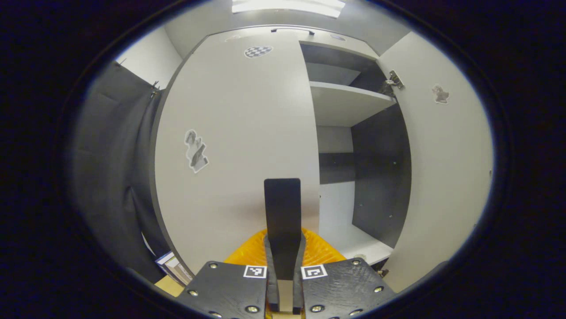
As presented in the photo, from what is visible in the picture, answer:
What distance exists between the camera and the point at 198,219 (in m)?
0.15

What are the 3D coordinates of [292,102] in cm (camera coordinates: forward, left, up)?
(16.4, -1.2, 8.4)

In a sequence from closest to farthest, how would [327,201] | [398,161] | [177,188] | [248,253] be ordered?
[248,253], [177,188], [398,161], [327,201]

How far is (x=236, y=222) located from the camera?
0.15 meters

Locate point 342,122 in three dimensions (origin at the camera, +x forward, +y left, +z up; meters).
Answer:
(0.434, -0.203, 0.151)

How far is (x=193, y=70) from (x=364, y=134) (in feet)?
1.64

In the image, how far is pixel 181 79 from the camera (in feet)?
0.54

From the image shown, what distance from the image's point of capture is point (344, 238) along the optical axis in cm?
40.0

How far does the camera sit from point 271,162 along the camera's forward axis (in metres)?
0.16

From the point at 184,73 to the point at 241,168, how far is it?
0.788ft

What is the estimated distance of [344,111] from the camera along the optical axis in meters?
0.35

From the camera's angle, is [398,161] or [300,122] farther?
[398,161]

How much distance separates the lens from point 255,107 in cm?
16.2

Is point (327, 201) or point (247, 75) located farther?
point (327, 201)

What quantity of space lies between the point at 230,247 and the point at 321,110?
393 millimetres

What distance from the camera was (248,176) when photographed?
0.509 feet

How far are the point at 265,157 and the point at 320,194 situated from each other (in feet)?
1.18

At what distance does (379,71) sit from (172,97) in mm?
484

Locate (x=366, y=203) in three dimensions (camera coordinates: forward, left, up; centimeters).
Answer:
(40.3, -28.9, -16.3)

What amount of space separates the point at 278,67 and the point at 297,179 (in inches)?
7.45

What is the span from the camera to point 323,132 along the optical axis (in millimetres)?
463

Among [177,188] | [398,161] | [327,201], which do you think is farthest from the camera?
[327,201]

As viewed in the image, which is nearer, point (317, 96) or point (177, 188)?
point (177, 188)
